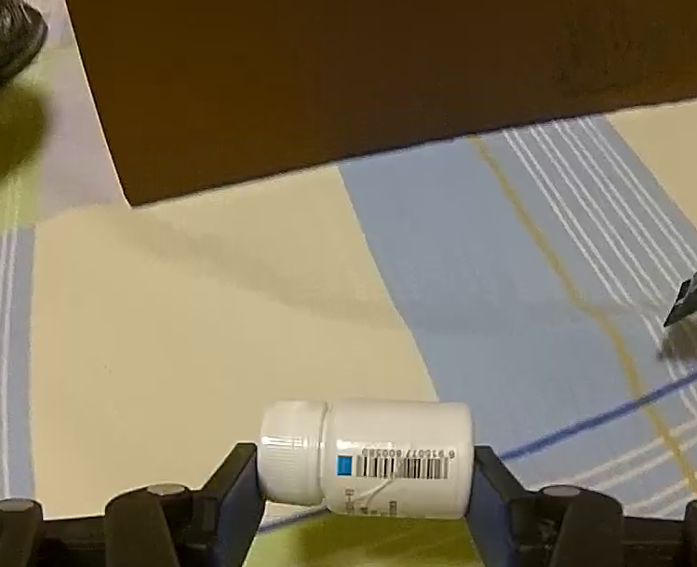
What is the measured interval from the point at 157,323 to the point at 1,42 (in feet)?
0.794

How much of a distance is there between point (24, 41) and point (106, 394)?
0.279 m

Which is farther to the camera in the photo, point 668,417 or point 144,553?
point 668,417

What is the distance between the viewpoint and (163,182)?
30.0 centimetres

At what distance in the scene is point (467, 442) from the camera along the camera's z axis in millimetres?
141

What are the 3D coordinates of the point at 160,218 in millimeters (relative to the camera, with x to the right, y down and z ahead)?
(-84, -29, 300)

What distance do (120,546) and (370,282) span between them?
0.641 ft

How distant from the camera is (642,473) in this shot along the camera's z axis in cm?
21.3

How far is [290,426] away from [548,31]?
23.2 centimetres

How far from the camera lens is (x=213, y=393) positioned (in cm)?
24.2

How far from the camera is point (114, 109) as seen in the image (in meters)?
0.264

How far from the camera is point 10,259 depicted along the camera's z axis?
0.289m

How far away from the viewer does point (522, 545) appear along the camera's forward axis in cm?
10.1

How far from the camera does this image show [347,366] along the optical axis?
0.248 metres

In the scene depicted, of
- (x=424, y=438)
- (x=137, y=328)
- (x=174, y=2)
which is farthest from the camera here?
(x=137, y=328)

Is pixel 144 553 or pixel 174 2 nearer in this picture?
pixel 144 553

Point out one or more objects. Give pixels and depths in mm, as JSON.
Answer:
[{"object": "brown cardboard box", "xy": [428, 52], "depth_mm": 287}, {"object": "white pill bottle", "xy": [368, 457], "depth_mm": 140}]

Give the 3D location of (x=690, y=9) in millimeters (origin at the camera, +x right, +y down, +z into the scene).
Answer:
(172, -139, 301)
